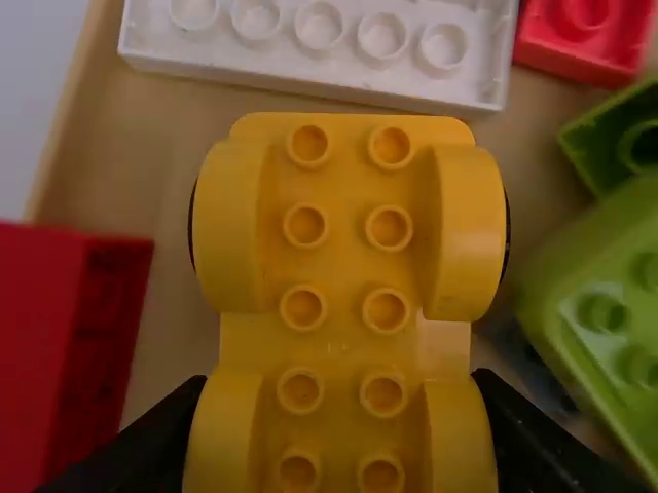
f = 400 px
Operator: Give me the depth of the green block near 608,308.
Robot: around 7.9 cm
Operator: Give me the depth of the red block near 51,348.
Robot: around 8.3 cm
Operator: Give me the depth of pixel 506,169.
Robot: around 11.8 cm
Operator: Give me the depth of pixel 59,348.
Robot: around 8.3 cm
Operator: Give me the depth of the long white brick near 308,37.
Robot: around 10.4 cm
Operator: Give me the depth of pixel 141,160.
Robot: around 11.5 cm
